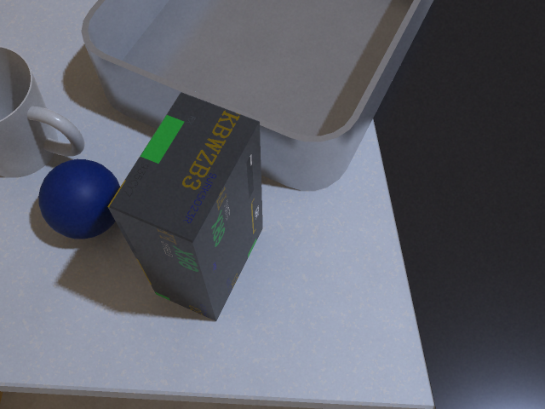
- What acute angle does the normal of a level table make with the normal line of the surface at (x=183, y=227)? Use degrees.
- 0 deg.
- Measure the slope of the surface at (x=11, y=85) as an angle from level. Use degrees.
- 85 deg.
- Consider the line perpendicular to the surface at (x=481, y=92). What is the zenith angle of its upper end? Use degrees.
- 0 deg.
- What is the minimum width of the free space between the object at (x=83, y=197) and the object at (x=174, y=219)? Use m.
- 0.046 metres.
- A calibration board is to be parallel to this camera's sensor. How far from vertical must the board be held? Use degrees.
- 63 deg.
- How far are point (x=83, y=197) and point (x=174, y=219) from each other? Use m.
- 0.131 metres.
